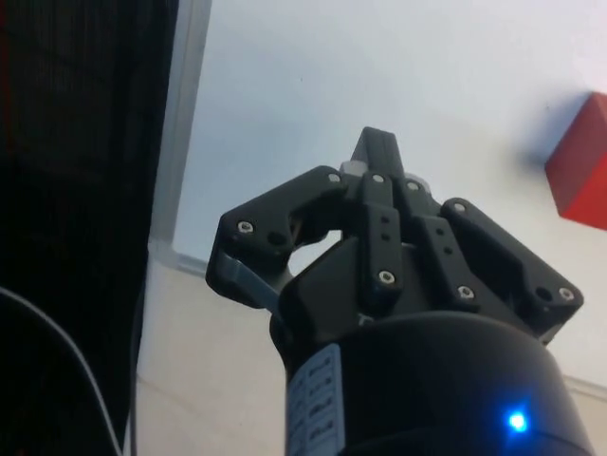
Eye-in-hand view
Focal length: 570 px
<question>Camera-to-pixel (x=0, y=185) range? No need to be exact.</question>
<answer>Approximately 53 in.</answer>
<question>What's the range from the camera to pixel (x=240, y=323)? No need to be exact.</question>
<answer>Approximately 19 in.</answer>
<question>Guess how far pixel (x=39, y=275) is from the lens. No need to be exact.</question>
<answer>Approximately 59 in.</answer>
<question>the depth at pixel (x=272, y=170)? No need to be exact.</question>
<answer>Approximately 15 in.</answer>
